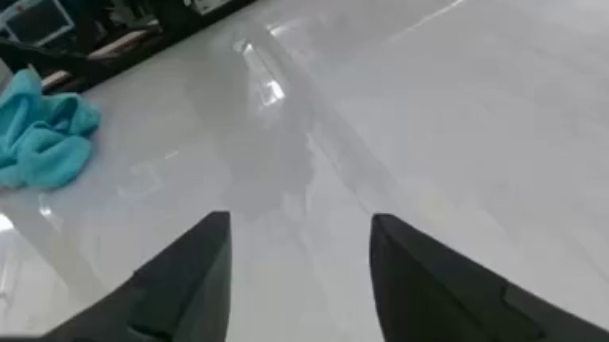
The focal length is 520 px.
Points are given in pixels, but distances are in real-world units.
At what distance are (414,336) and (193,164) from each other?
15.02 inches

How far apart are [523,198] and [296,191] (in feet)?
0.481

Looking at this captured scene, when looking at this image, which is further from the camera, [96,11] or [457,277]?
[96,11]

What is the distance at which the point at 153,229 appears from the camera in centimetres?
39.8

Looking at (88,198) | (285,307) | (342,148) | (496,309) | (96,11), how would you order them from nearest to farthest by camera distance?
(496,309) < (285,307) < (342,148) < (88,198) < (96,11)

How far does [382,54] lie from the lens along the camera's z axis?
47.1 cm

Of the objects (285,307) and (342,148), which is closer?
(285,307)

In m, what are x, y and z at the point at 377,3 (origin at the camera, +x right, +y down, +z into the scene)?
(0.078, -0.181, 0.558)

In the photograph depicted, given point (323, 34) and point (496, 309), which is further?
point (323, 34)

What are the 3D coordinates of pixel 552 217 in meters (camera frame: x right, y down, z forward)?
(0.126, 0.023, 0.277)

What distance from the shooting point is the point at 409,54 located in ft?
1.486

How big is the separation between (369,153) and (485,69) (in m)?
0.113

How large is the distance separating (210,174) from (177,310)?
0.370 meters

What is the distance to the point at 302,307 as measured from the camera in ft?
0.949

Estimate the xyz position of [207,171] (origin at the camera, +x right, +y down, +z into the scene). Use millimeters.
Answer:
(-83, 0, 434)

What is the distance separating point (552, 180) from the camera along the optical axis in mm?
295

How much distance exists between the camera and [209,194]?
40.6 cm

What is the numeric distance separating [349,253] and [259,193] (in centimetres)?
10.1

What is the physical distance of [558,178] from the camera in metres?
0.294

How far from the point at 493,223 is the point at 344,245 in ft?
0.273

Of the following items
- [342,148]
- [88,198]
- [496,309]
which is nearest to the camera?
[496,309]

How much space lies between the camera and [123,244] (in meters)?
0.398

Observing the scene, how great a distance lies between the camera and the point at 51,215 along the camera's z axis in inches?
18.65
